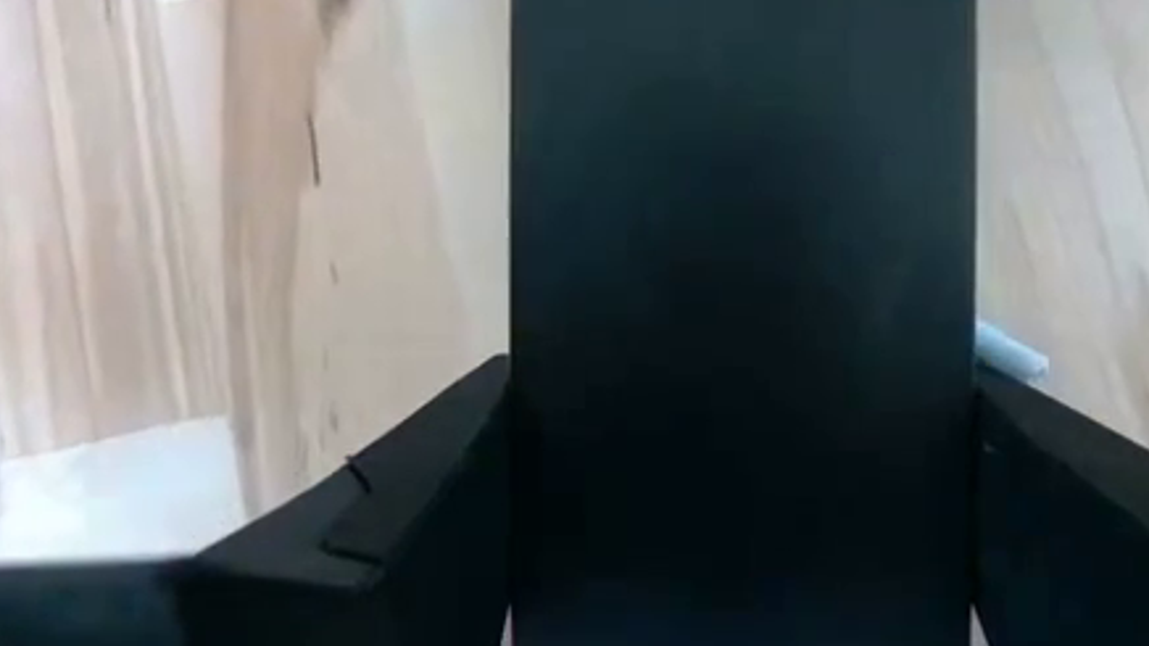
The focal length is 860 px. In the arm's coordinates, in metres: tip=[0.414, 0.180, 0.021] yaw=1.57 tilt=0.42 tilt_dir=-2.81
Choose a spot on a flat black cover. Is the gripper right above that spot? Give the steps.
Flat black cover: pixel (741, 278)
Where the gripper would land: (748, 390)
Gap right in the picture ~ 0.000 m
Gap up in the picture ~ 0.014 m
Picture right, in the arm's axes = (cos(yaw), sin(yaw)) = (cos(1.57), sin(1.57)) = (0.001, 1.000)
Picture up, in the arm's axes = (-sin(yaw), cos(yaw)) = (-1.000, 0.001)
Move = gap right * picture right + gap up * picture up = 0.000 * (0.001, 1.000) + 0.014 * (-1.000, 0.001) = (-0.014, 0.000) m
Target = tip + move = (0.414, 0.180) + (-0.014, 0.000) = (0.400, 0.180) m
Distance to move = sqrt((-0.014)**2 + 0.000**2) = 0.014 m
Lined up (within 0.02 m)? 0.014 < 0.02, so yes
